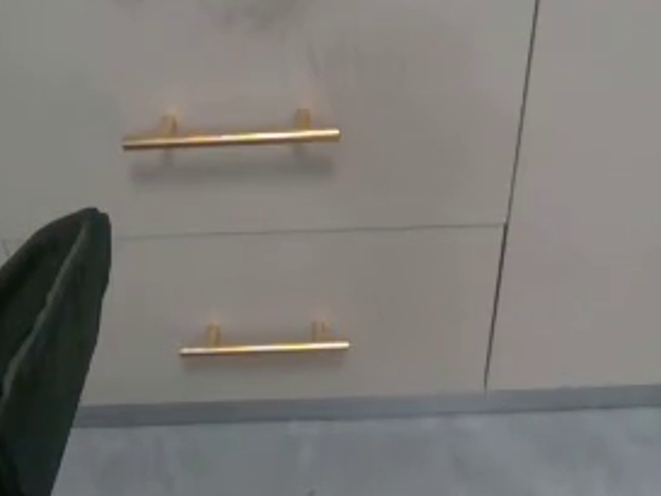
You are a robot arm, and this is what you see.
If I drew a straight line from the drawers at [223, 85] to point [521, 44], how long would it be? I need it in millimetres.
My estimate is 187 millimetres.

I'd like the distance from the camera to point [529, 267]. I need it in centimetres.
Maybe 63.1 centimetres.

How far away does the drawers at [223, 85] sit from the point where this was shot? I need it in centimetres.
It's roughly 49.9 centimetres from the lens.

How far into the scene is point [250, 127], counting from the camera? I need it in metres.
Its depth is about 0.522 metres.

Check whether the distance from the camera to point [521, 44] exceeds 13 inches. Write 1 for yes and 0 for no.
1

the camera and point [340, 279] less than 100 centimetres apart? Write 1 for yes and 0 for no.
1

